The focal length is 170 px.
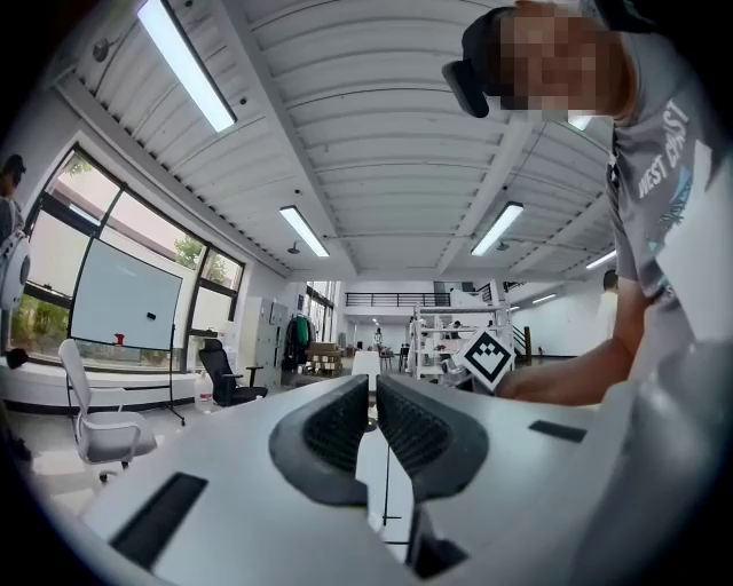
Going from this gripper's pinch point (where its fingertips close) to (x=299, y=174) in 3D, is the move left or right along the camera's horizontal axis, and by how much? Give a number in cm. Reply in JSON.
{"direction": "left", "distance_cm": 68.0}

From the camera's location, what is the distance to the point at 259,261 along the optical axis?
11.056 feet

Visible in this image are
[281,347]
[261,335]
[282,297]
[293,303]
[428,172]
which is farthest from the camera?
[293,303]

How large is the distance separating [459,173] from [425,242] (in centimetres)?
144.6

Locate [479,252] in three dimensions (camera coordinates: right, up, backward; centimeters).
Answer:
(171.9, 62.8, -238.8)

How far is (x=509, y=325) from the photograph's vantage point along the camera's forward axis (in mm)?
3085

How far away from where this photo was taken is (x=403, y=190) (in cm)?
185.0

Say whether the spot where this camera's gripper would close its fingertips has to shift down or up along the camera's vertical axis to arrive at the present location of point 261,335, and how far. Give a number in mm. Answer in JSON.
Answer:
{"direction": "down", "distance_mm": 747}

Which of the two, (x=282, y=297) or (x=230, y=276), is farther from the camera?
(x=282, y=297)

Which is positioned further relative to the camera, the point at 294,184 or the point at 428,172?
the point at 294,184

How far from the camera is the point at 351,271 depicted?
4047mm

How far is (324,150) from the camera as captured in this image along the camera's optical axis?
1.366 m

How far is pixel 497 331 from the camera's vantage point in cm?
328.9

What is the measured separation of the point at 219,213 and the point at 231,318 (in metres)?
1.966

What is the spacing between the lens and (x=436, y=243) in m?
2.913

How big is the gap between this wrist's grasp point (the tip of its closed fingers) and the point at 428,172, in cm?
207.0

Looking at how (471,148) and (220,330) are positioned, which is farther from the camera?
(220,330)

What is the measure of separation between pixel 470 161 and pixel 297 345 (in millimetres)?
4642

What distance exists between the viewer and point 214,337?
2492 millimetres

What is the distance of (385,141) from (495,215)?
1856mm

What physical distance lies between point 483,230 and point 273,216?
3.304 metres

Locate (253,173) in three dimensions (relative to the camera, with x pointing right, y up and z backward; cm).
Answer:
(-131.5, 137.3, -153.9)

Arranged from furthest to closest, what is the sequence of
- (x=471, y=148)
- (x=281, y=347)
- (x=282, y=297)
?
(x=282, y=297), (x=281, y=347), (x=471, y=148)

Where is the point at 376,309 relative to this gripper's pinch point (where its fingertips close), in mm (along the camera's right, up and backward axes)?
(212, -425, -4746)

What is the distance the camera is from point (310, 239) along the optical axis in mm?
2315

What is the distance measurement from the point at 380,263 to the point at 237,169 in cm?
309.0

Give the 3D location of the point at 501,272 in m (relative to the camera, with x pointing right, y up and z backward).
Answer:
(3.199, 0.478, -3.576)
